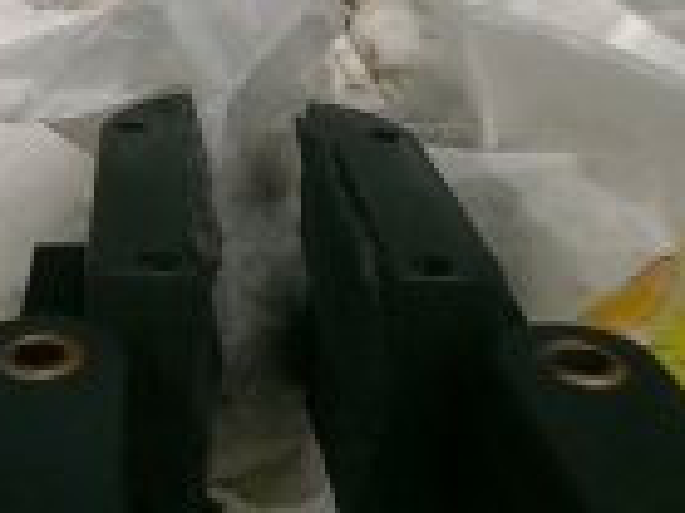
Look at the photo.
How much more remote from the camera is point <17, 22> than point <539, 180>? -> 2.3cm
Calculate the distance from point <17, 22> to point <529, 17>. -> 5.9cm
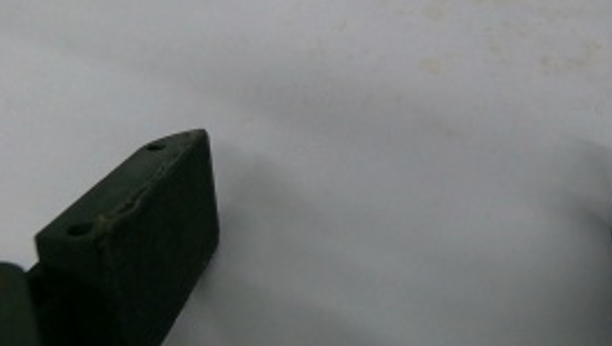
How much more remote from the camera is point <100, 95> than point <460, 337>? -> 3.1cm
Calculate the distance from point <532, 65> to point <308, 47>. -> 5.5cm
